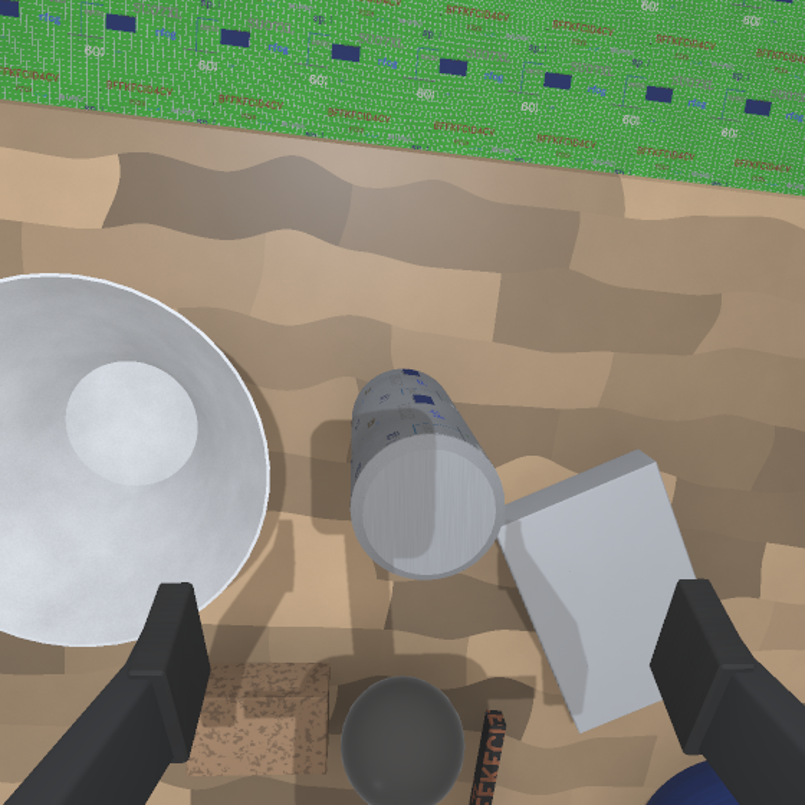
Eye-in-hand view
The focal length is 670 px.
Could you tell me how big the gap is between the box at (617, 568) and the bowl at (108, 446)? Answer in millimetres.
128mm
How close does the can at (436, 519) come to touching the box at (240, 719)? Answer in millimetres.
124mm
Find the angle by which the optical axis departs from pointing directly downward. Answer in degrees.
13 deg
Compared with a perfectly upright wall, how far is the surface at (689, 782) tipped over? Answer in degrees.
23 deg
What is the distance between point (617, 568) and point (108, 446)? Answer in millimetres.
272mm
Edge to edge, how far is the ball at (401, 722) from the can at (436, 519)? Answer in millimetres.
113mm
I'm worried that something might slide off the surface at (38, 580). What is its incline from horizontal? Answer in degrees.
60 deg
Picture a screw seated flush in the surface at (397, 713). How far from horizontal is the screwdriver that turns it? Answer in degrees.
26 deg
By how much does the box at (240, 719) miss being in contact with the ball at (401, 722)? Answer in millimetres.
7mm
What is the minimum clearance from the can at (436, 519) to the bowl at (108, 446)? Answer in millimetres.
33mm
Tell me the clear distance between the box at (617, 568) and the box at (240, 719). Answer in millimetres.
115mm
